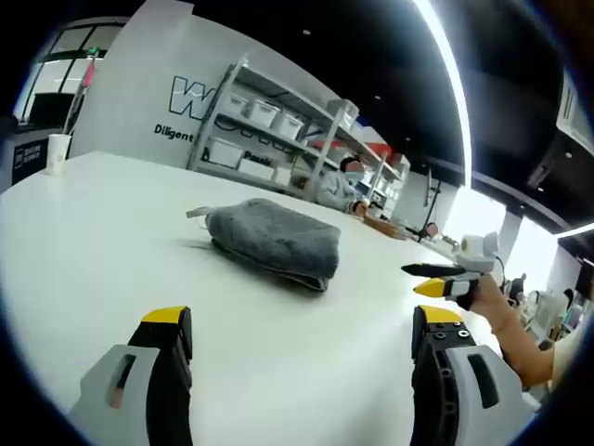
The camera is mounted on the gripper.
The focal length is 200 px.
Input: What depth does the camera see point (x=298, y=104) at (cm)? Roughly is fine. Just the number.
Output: 230
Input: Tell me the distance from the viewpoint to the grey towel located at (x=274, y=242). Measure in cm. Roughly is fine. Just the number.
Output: 23
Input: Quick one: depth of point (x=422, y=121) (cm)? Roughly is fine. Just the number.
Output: 288
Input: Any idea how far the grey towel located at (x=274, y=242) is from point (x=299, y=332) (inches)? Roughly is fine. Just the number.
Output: 4
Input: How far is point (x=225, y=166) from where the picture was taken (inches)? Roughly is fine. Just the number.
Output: 82
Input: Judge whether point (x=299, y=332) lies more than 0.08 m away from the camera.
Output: Yep
